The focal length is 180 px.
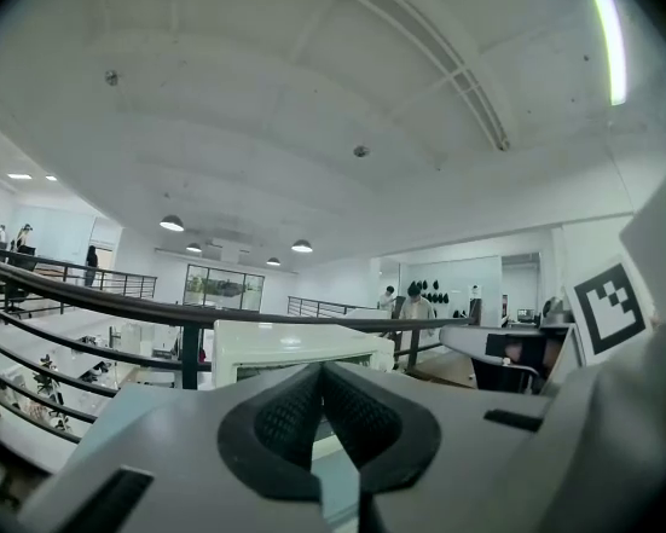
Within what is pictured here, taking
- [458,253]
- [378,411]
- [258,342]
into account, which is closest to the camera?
[378,411]

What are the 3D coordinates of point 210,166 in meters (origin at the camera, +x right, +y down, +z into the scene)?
(-2.307, -1.969, 2.848)

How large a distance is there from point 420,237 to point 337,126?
2252 millimetres

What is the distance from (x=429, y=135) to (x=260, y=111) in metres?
2.524

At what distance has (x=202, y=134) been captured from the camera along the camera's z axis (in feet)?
7.248

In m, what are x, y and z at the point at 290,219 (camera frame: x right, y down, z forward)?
(-1.130, -1.283, 4.784)

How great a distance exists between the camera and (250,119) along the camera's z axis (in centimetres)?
214.7

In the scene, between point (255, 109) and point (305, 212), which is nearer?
point (255, 109)

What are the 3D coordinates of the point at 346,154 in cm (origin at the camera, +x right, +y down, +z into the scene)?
(25.3, -195.2, 291.6)

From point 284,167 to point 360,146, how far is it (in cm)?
175.0

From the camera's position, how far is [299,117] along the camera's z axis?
222.1 cm

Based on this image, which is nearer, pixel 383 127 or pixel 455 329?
pixel 455 329

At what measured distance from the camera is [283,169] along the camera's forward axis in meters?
3.222

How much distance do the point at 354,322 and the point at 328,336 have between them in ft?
1.723

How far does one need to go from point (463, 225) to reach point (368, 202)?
2.256m

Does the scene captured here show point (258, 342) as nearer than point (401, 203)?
Yes

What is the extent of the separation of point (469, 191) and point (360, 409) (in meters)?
3.448

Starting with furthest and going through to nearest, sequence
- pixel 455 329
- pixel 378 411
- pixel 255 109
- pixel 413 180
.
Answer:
pixel 413 180, pixel 255 109, pixel 455 329, pixel 378 411

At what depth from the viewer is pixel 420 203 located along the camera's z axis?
3.178m

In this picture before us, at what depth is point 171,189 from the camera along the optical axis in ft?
10.145

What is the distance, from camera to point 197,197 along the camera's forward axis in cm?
354.2

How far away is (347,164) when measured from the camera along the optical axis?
315.6 cm

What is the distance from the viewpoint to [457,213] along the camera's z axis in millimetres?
2600
